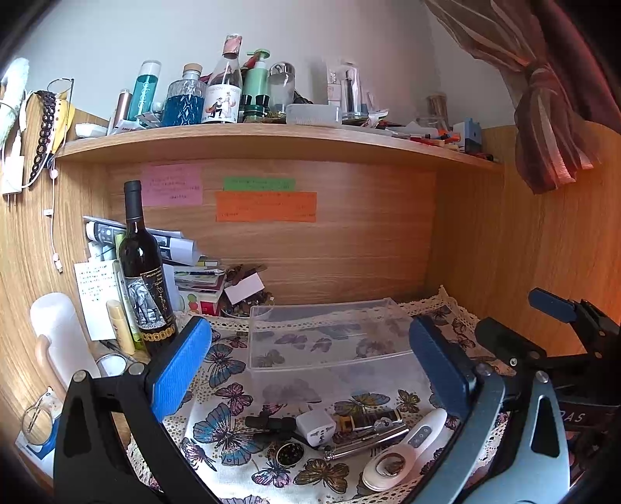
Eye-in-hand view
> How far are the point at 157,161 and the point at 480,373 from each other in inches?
21.5 in.
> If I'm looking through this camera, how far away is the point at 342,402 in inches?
10.4 in.
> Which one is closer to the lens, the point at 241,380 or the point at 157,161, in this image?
The point at 241,380.
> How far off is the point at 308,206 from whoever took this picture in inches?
19.2 in.
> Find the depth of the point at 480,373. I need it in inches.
2.2 in.
